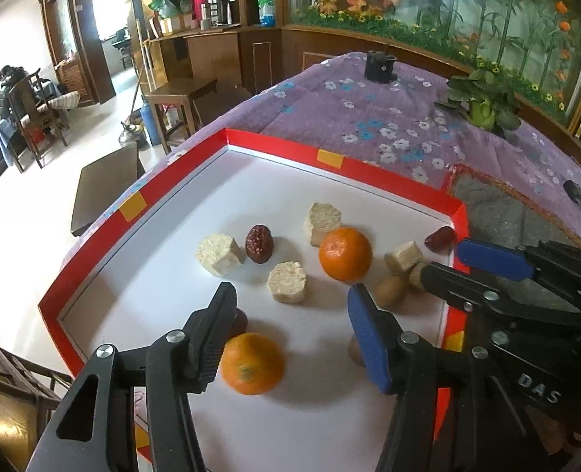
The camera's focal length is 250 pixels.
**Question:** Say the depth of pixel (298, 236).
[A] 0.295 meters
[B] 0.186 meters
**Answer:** B

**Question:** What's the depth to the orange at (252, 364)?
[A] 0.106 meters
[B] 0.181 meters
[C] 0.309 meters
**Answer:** A

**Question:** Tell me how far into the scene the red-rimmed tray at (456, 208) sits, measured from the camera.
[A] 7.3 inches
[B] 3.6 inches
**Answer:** A

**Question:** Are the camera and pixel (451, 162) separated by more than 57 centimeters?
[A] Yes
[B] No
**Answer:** B

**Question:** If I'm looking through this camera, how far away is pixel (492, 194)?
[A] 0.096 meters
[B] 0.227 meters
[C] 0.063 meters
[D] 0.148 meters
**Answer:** B

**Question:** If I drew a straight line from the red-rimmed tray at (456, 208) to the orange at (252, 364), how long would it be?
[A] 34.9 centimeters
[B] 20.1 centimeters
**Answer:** B

